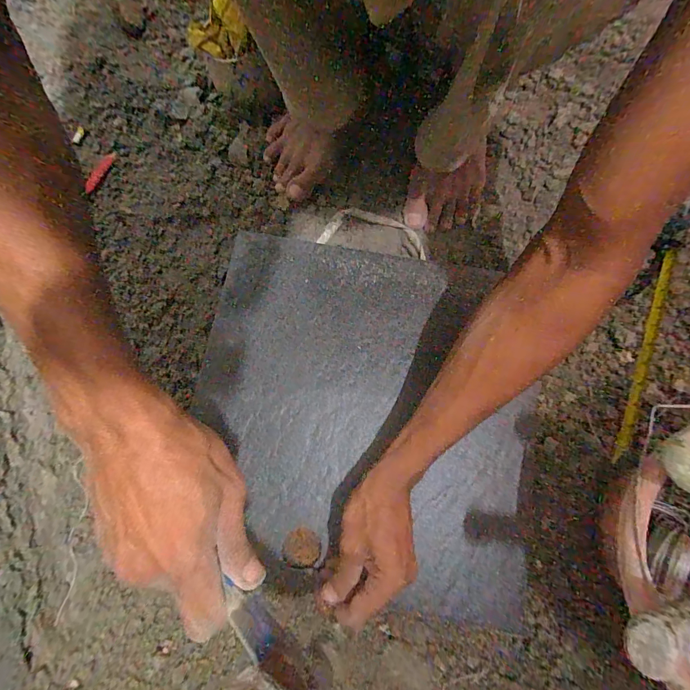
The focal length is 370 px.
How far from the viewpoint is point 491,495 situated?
1.337ft

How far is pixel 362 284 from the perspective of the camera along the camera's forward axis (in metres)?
0.47

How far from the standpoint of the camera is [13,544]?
36.6 centimetres

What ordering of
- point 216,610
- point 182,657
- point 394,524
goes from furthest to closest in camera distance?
point 182,657 → point 394,524 → point 216,610

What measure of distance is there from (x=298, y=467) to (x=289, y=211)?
334 mm

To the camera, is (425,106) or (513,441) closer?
(513,441)

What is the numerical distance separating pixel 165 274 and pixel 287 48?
0.33 meters

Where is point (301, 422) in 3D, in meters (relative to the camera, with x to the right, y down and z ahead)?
(-0.051, 0.090, 0.426)

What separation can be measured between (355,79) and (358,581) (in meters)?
0.58

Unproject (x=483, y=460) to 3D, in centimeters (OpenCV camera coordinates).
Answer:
(15.6, 13.0, 41.4)

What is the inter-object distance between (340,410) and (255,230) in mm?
267

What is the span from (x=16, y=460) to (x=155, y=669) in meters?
0.27

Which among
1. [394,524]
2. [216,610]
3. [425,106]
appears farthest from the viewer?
[425,106]

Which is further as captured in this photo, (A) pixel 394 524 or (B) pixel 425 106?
(B) pixel 425 106

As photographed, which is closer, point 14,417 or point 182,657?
point 182,657

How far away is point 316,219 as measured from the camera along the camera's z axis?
0.51 meters

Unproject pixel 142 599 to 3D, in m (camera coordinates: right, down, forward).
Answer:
(-0.219, 0.275, 0.394)

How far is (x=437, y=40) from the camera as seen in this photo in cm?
46.1

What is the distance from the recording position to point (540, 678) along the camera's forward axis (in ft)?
1.19

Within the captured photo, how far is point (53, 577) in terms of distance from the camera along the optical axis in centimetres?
38.7

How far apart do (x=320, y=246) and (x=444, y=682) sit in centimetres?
50.0

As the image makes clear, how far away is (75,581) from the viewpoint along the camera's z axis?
1.286 ft

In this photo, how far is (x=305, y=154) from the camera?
0.49 meters
